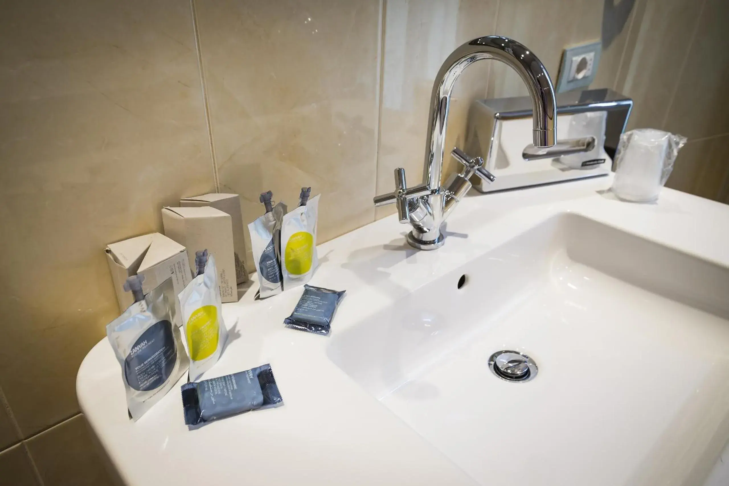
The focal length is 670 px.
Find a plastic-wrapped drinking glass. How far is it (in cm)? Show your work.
Pixel: (644, 163)
Endpoints: (623, 199), (663, 131)
Size in pixels = √((663 - 623)² + (199 - 131)²) = 79 px
Physical size ≈ 10.2 cm
Distance = focal length × physical size / size in pixels = 670 × 10.2 / 79 = 86.5 cm
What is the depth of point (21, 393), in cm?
60.9
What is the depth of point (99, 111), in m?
0.560
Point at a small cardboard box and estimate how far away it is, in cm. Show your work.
Pixel: (204, 238)
Endpoints: (181, 208), (237, 301)
Size in pixels = √((237 - 181)² + (301 - 208)²) = 109 px
Physical size ≈ 10.0 cm
Distance = focal length × physical size / size in pixels = 670 × 10.0 / 109 = 61.5 cm
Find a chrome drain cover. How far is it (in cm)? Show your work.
Pixel: (512, 366)
Endpoints: (488, 360), (538, 371)
Size in pixels = √((538 - 488)² + (371 - 360)²) = 51 px
Physical size ≈ 5.5 cm
Distance = focal length × physical size / size in pixels = 670 × 5.5 / 51 = 72.3 cm
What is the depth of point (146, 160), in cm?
60.2
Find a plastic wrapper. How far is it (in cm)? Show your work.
Pixel: (229, 395)
Endpoints: (182, 407), (275, 384)
Size in pixels = √((275 - 182)² + (407 - 384)²) = 96 px
Physical size ≈ 7.8 cm
Distance = focal length × physical size / size in pixels = 670 × 7.8 / 96 = 54.4 cm
